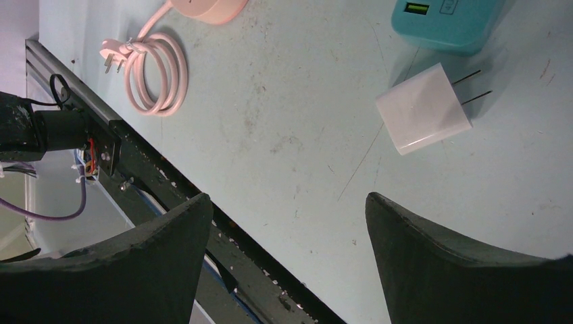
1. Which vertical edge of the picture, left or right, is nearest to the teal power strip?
right
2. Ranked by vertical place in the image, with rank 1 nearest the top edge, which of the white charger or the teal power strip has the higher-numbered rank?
the white charger
